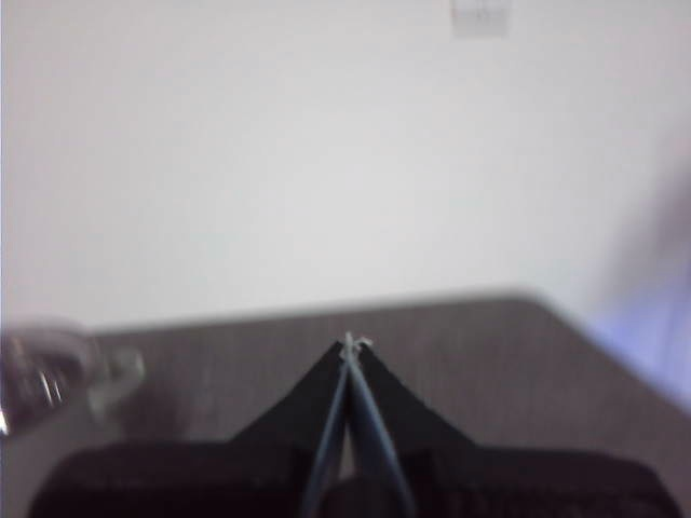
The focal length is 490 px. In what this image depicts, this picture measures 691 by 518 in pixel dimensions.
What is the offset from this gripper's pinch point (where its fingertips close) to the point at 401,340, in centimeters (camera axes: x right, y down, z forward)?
(6.9, 9.6, 58.0)

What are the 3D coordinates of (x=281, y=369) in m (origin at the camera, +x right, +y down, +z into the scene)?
(-0.097, 0.150, 0.651)

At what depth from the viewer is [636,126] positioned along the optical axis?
30.47 inches

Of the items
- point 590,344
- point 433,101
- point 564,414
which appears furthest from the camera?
point 433,101

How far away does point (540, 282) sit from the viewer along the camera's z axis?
86.0 cm

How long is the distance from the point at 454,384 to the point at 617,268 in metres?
0.455

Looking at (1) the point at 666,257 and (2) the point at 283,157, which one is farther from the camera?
(1) the point at 666,257

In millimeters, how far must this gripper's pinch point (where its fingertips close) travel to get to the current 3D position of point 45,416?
318

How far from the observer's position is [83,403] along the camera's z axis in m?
0.378

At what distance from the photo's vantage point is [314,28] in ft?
2.218

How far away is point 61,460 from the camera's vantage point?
0.358 m

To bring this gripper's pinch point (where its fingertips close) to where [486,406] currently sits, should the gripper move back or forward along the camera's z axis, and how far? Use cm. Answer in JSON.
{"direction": "forward", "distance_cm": 42.3}

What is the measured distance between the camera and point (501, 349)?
0.676 metres

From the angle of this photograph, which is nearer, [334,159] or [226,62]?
[226,62]

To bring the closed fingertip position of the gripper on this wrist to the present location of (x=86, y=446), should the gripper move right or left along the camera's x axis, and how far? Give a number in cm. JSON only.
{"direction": "left", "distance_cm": 20.6}

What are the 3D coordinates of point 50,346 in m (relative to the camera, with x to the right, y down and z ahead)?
(-0.290, 0.085, 0.467)

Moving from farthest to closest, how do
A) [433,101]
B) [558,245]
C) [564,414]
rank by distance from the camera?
[558,245]
[433,101]
[564,414]

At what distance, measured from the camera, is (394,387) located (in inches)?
4.03

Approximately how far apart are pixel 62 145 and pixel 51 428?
1.583 feet

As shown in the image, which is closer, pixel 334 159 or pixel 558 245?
pixel 334 159

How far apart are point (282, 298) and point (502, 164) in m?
0.420

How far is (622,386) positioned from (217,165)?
0.612 metres

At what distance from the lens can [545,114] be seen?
752 mm

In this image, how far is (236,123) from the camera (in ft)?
2.317

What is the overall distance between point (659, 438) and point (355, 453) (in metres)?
0.504

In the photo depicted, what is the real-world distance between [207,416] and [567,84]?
2.248ft

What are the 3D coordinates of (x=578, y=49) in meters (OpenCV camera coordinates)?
(0.331, -0.308, 0.722)
